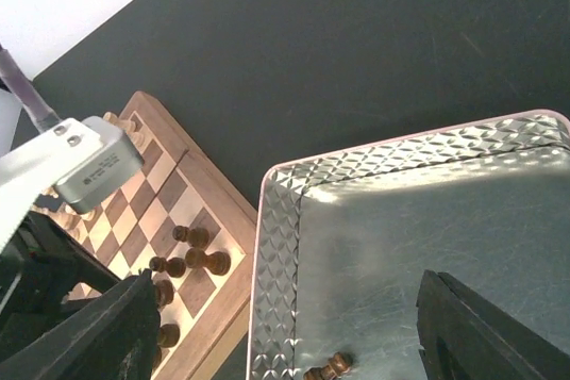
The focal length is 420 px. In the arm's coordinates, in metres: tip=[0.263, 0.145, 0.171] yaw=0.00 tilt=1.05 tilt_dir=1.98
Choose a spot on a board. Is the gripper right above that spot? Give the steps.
Board: pixel (179, 188)
Going straight down, the gripper lands at: (468, 330)
Gap right in the image ≈ -0.209 m
Gap up in the image ≈ 0.119 m
Image right, in the arm's axes = (cos(yaw), sin(yaw)) = (cos(0.00), sin(0.00)) = (1.000, 0.000)
Image up, in the arm's axes = (-sin(yaw), cos(yaw)) = (0.000, 1.000)
Move = gap right × image right + gap up × image up = -0.209 × (1.000, 0.000) + 0.119 × (0.000, 1.000) = (-0.209, 0.119) m
New position = tip + move = (0.263, 0.145) + (-0.209, 0.119) = (0.054, 0.264) m
Distance to move = √((-0.209)² + 0.119²) = 0.241 m
Lined up (within 0.02 m)? 0.241 ≥ 0.02, so no
